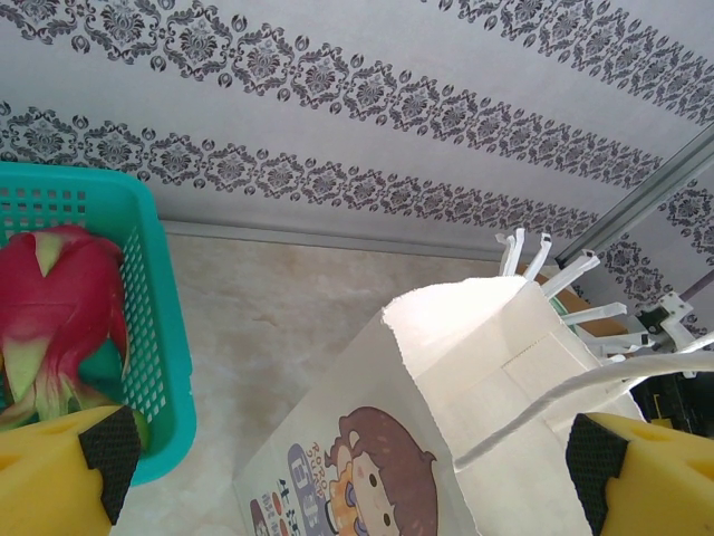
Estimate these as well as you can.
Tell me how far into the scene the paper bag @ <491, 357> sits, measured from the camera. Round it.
It's about 0.27 metres away.
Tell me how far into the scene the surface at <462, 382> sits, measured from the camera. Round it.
It's about 0.28 metres away.
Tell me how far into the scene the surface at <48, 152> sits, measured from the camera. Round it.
It's about 0.43 metres away.
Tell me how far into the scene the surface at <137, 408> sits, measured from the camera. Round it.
It's about 0.33 metres away.
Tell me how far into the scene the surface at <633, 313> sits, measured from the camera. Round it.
It's about 0.79 metres away.
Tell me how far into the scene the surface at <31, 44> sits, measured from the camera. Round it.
It's about 0.35 metres away.
